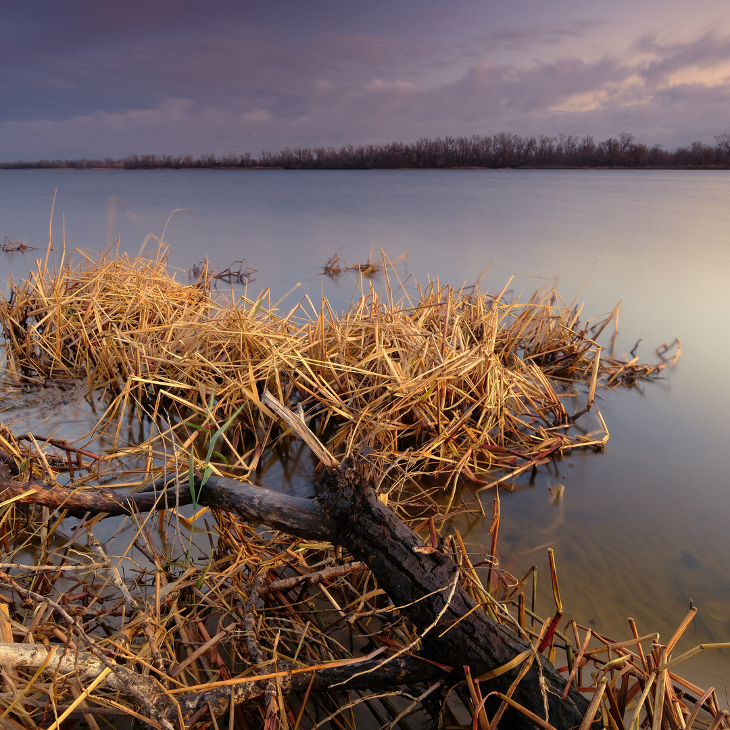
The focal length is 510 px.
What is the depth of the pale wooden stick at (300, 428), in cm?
122.5
